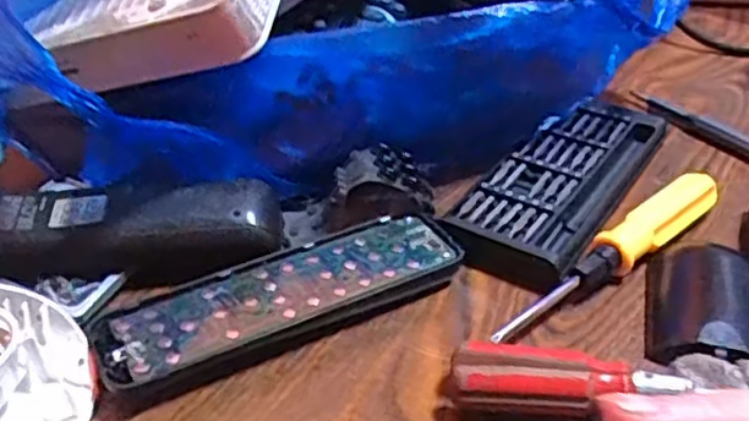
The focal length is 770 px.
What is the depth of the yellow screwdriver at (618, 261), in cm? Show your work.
Edges: (495, 343), (712, 177)
True size across the line of sight ≈ 12.0 cm
Size in the image = √((712 − 495)² + (343 − 177)²) = 273 px
Depth = focal length × true size / size in the image = 770 × 12.0 / 273 = 33.8 cm
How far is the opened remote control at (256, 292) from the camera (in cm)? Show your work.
Edges: (98, 362), (448, 235)
True size across the line of sight ≈ 15.6 cm
Size in the image = √((448 − 98)² + (362 − 235)²) = 372 px
Depth = focal length × true size / size in the image = 770 × 15.6 / 372 = 32.3 cm
